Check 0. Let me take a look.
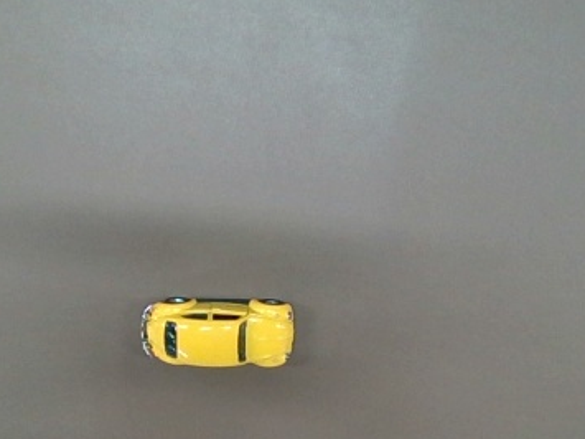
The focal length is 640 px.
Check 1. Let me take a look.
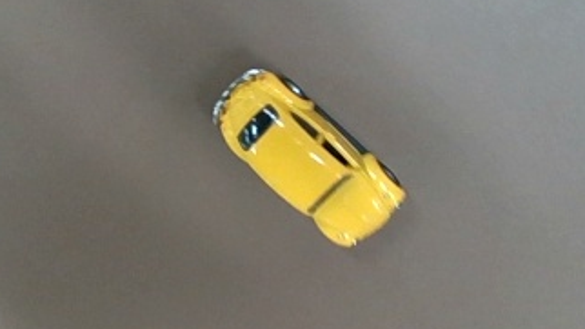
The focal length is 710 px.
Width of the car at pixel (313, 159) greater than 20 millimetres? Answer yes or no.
yes
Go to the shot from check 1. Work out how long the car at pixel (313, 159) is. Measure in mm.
107 millimetres
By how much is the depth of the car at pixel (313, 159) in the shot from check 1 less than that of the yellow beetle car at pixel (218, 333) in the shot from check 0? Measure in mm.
89 millimetres
